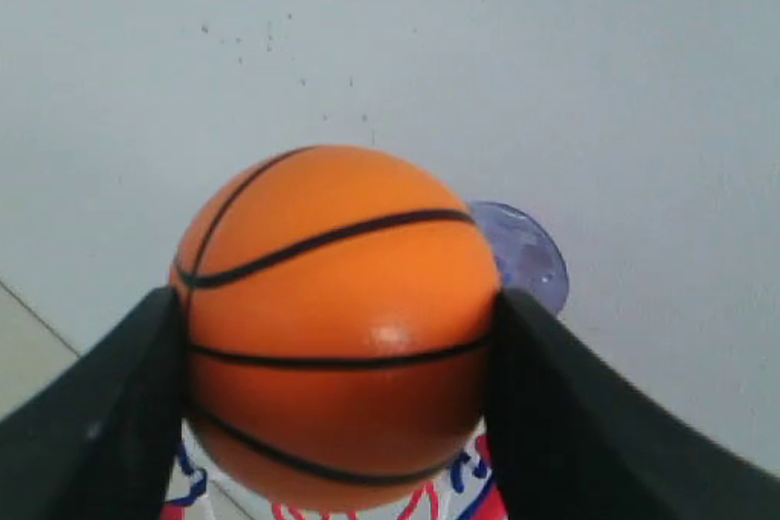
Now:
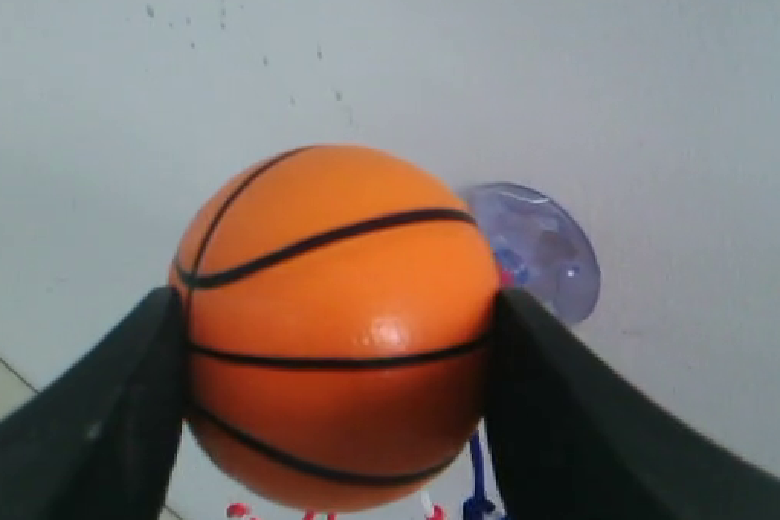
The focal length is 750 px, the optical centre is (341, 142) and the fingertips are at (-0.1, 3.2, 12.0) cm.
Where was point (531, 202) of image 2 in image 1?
[515, 218]
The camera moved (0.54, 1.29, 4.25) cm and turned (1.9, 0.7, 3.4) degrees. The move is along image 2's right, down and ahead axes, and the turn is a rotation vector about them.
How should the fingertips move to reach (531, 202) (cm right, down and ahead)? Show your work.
In image 1: (515, 218)
Lens distortion: small
Without the rotation = (515, 218) rotated by (-1.9, -0.7, -3.4) degrees = (511, 233)
Disparity in y = 233 - 202 = 31 px
Pixels from centre = 233 - 142 = 91 px
Depth = (focal length × move down - pixels from centre × move ahead) / disparity = (750 × 1.29 - 91 × 4.25) / 31 = (967.5 - 386.75) / 31 = 580.75 / 31 = 18.7 cm
Right of the camera = (x - centre x) × depth / focal length = (531 - 341) × 18.7 / 750 = 4.7 cm
Down from the camera = (y - centre y) × depth / focal length = (202 - 142) × 18.7 / 750 = 1.5 cm
From the fingertips = (right, down, depth) - fingertips = (4.7, 1.5, 18.7) - (-0.1, 3.2, 12.0) = (4.8, -1.7, 6.7) cm
Would the fingertips close on that exact spot? no
